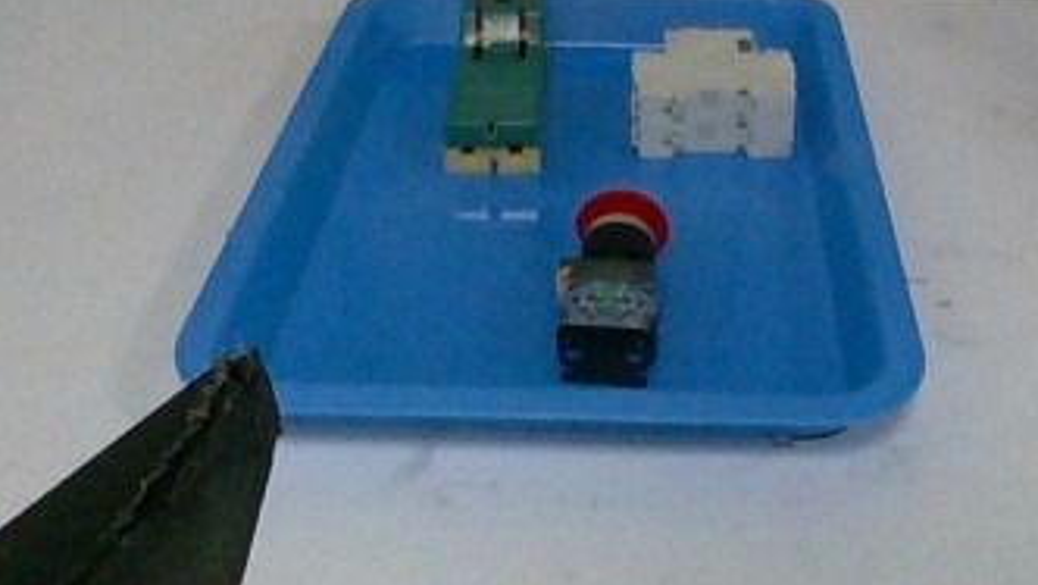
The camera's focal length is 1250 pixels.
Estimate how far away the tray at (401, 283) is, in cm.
51.9
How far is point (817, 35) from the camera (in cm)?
66.2
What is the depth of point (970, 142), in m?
0.62
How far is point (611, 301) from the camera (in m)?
0.47
